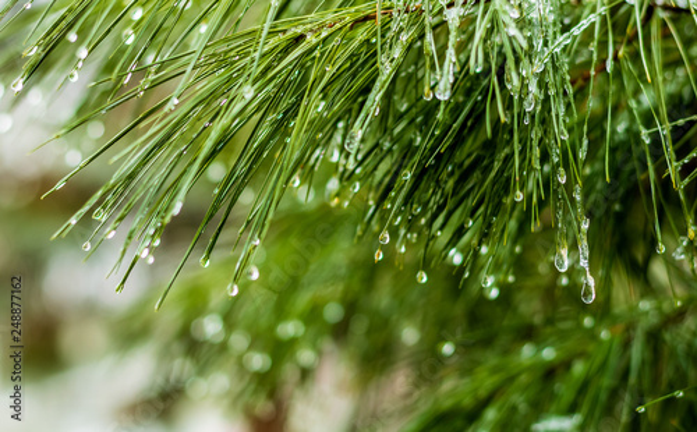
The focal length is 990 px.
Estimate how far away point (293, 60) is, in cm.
41.8
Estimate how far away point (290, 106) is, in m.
0.426
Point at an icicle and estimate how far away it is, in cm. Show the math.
Location: (561, 232)
Edges: (559, 181), (562, 272)
Size in the image = sqrt((562 - 559)**2 + (272 - 181)**2) = 91 px
Physical size ~ 4.0 cm
Distance = focal length * physical size / size in the image = 990 * 4.0 / 91 = 43.5 cm
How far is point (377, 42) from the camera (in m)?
0.425
